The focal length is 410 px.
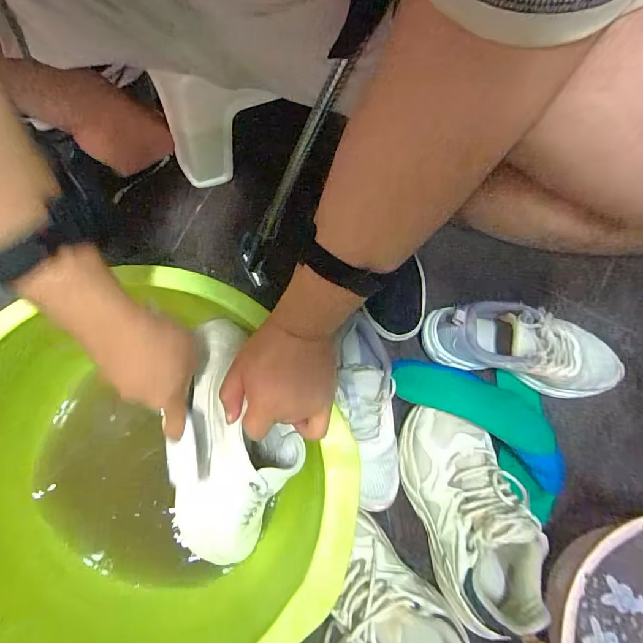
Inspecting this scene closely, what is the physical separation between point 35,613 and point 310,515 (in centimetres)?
29.1

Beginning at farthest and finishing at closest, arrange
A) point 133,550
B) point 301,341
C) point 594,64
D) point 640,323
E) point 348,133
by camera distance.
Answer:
point 640,323 → point 133,550 → point 301,341 → point 348,133 → point 594,64

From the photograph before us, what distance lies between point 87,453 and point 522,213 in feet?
1.85

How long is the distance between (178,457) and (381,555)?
273 millimetres

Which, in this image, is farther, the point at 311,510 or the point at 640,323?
the point at 640,323

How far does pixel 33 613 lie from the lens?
1.296 ft

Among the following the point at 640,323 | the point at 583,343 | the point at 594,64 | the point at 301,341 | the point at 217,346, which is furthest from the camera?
the point at 640,323

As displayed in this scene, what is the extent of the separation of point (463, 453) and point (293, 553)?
0.800 feet

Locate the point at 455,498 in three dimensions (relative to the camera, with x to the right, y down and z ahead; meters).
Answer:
(0.152, 0.205, 0.518)

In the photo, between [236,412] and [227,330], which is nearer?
[236,412]

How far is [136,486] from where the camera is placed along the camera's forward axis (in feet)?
1.80

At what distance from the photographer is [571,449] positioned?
0.66 metres

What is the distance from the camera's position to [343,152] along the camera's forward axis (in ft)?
0.88

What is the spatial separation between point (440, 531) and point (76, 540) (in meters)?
0.44

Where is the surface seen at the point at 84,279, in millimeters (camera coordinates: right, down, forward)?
(-154, -28, 248)

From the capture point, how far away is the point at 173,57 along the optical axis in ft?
1.08

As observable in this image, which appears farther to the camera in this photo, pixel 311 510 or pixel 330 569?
pixel 311 510

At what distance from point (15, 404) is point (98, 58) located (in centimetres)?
37.6

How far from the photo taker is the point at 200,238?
0.61 m

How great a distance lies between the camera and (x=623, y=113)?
8.38 inches

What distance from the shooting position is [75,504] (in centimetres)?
49.5

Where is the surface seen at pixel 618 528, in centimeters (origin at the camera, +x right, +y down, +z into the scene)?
(33.2, 23.2, 52.3)

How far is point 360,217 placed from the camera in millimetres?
267
